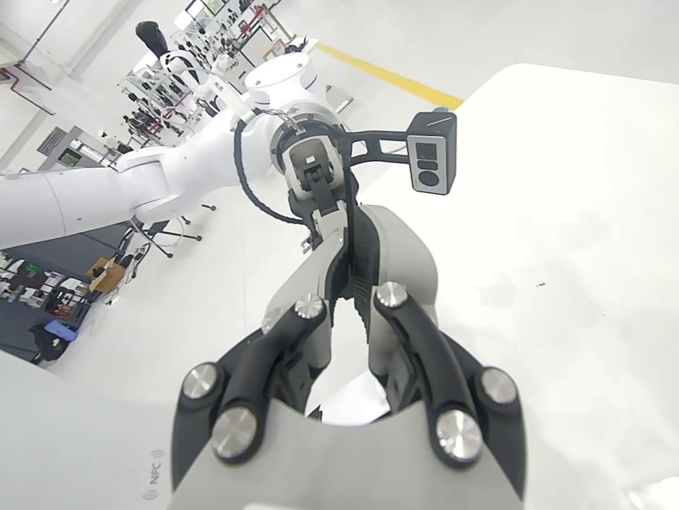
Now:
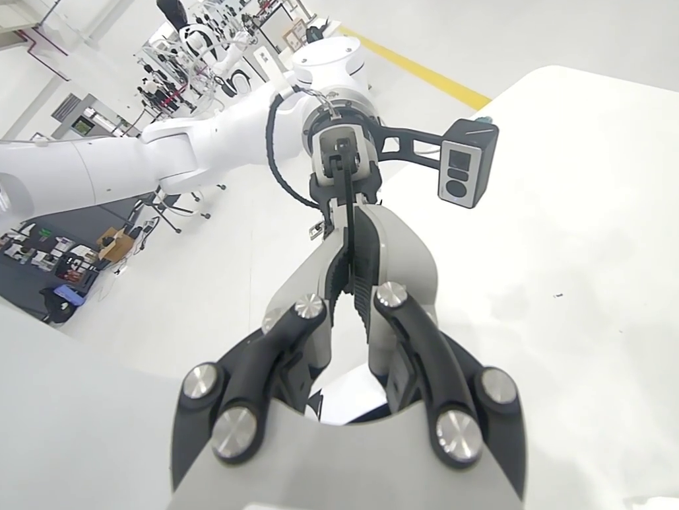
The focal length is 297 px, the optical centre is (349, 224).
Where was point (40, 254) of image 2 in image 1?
[29, 290]
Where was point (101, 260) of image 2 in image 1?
[93, 292]
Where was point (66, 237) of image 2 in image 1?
[56, 271]
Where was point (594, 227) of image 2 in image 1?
[569, 214]
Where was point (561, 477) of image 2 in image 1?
[558, 470]
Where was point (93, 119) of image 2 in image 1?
[80, 150]
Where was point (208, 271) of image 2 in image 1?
[202, 293]
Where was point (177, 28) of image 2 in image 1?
[158, 55]
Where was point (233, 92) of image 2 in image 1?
[215, 113]
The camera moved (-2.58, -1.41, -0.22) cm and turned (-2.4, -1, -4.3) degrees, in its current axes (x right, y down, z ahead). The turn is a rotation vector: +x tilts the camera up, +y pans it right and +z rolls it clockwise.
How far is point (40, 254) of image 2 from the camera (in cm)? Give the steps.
Match in image 1: (29, 290)
Lens distortion: small
With the camera's turn undone = (29, 290) rotated by (2.4, 1, 4.3) degrees = (39, 253)
Disparity in x = 39 - 40 = -1 px, too small to triangulate
Depth ≈ 385.3 cm
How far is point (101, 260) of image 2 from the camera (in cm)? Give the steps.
Match in image 1: (93, 292)
Lens distortion: small
With the camera's turn undone = (93, 292) rotated by (2.4, 1, 4.3) degrees = (100, 259)
Disparity in x = 100 - 101 = -1 px, too small to triangulate
Depth ≈ 424.7 cm
